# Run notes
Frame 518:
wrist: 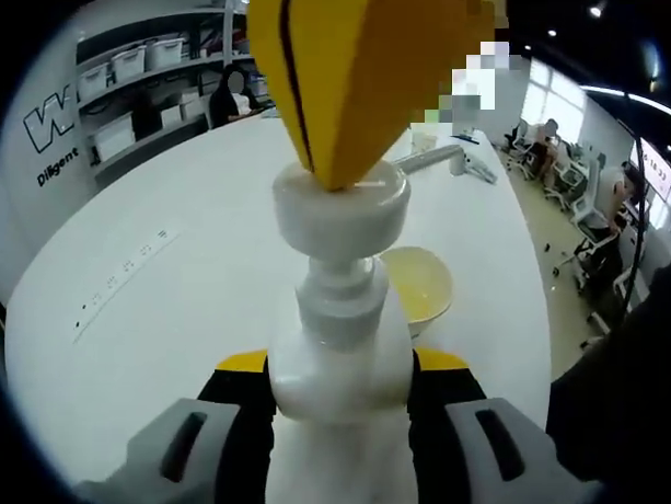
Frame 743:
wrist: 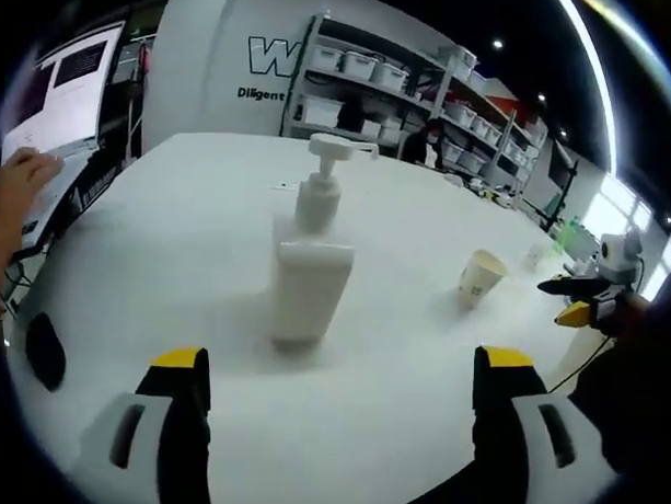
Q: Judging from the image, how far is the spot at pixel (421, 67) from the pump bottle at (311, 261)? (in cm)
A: 325.2 cm
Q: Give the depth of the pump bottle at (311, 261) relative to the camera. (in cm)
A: 16.6 cm
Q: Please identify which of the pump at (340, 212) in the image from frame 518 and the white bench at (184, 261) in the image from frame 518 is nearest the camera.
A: the pump
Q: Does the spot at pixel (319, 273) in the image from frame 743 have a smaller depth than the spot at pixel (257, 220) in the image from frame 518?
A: yes
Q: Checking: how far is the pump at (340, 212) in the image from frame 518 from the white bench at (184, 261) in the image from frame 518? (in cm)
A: 31.8 cm
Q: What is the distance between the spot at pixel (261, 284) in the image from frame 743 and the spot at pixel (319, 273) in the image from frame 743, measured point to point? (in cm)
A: 14.3 cm
